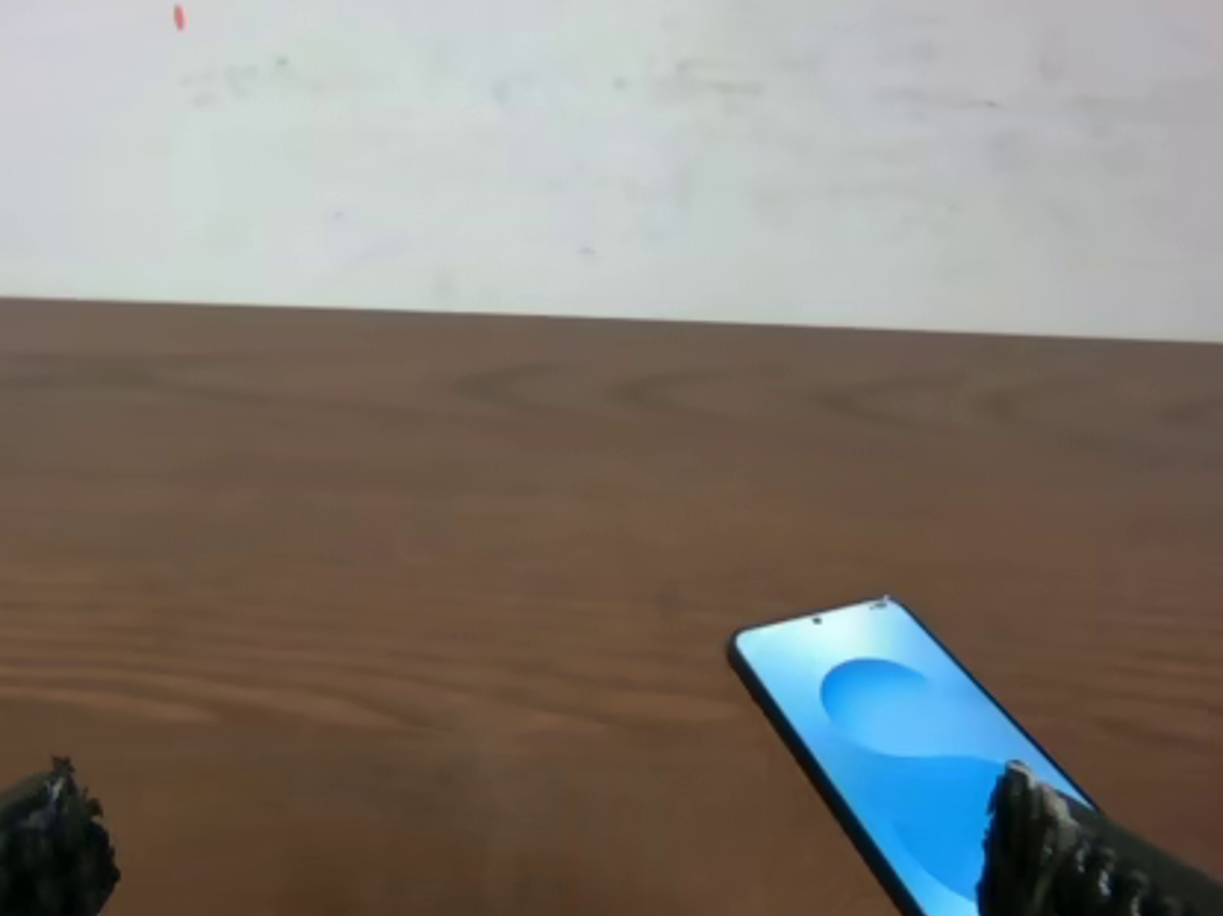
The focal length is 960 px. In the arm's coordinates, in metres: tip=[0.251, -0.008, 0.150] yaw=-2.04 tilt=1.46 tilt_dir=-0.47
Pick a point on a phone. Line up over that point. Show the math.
Phone: at (906, 740)
Where the gripper would land: below the image
Offset right in the image ≈ 0.121 m
Offset up in the image ≈ 0.160 m
Image right, in the arm's axes = (cos(yaw), sin(yaw)) = (cos(-2.04), sin(-2.04)) = (-0.452, -0.892)
Image up, in the arm's axes = (-sin(yaw), cos(yaw)) = (0.892, -0.452)
Move = offset right × image right + offset up × image up = 0.121 × (-0.452, -0.892) + 0.160 × (0.892, -0.452) = (0.088, -0.180) m
New position = tip + move = (0.251, -0.008) + (0.088, -0.180) = (0.339, -0.188) m
Length of the move = √(0.088² + (-0.180)²) = 0.200 m
Already lined up (within 0.02 m)? 0.200 ≥ 0.02, so no
